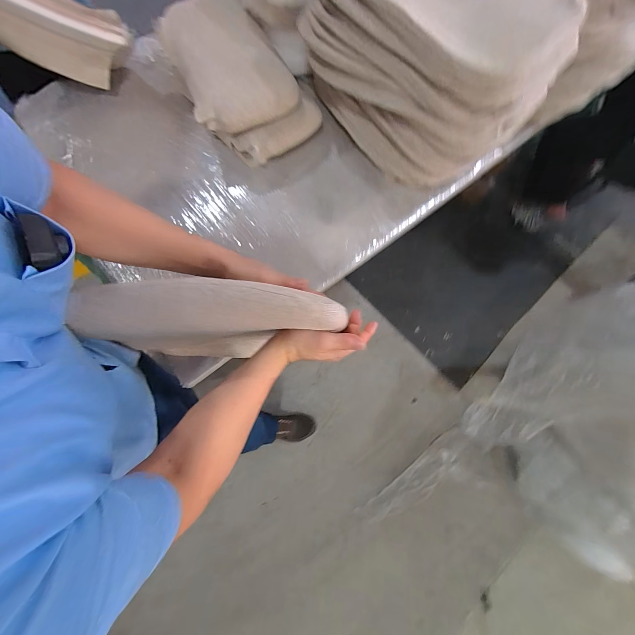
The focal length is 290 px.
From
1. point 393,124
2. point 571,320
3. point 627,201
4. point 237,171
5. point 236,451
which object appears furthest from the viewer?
point 627,201

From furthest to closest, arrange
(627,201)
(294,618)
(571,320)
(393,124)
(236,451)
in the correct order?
(627,201)
(294,618)
(571,320)
(393,124)
(236,451)

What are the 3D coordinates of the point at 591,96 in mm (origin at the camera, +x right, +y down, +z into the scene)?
(607, -490, 638)

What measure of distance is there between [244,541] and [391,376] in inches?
33.38

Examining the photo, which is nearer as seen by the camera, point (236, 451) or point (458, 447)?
point (236, 451)

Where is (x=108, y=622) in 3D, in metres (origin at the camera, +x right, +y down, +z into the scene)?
(-0.147, 0.213, 0.201)

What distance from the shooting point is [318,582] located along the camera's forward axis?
1115 millimetres

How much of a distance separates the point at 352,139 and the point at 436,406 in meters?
1.035

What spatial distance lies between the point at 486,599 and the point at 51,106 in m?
2.061

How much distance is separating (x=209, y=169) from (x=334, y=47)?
0.379 m

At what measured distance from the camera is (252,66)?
0.648 m

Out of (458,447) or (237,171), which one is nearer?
(237,171)

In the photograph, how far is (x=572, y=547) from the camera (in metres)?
0.967

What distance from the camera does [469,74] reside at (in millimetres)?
438

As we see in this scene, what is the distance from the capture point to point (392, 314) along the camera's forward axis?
1412 mm

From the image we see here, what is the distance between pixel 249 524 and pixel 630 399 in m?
1.197

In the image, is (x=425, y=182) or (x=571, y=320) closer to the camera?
(x=425, y=182)

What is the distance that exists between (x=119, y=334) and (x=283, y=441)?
948mm

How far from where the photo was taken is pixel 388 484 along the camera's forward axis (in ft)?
3.631

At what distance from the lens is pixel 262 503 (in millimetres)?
1126

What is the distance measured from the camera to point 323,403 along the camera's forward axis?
4.022 feet

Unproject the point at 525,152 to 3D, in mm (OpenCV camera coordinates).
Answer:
(1028, -814, 1419)

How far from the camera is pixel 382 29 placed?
483 millimetres
